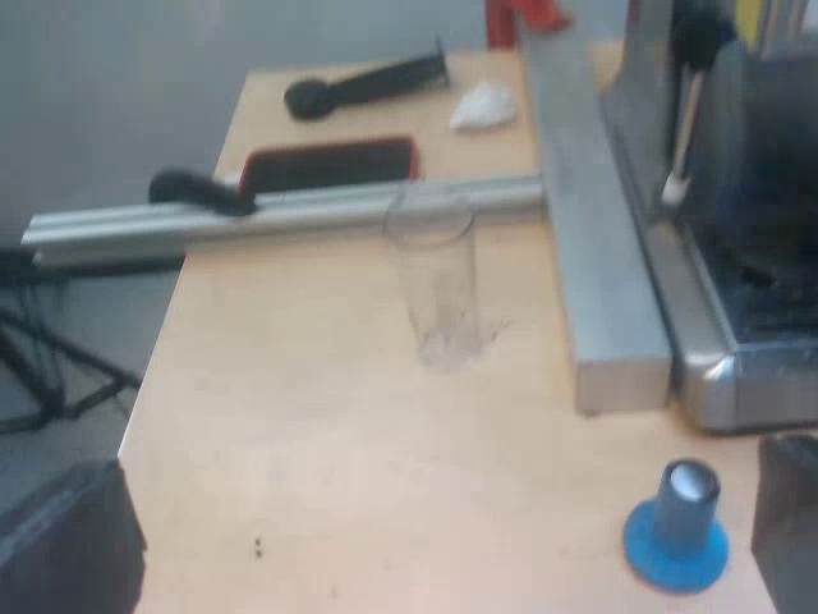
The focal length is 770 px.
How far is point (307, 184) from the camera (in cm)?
63.1
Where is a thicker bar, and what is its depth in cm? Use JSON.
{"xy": [601, 243], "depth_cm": 49.0}
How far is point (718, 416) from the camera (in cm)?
42.3
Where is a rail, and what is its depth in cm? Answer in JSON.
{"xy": [283, 218], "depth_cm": 58.8}
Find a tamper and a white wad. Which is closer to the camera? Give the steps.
Tamper: at (678, 527), depth ≈ 36.6 cm
White wad: at (483, 108), depth ≈ 67.1 cm
Compare the depths: 36.6 < 67.1
Closer to the camera: tamper
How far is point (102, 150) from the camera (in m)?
1.48
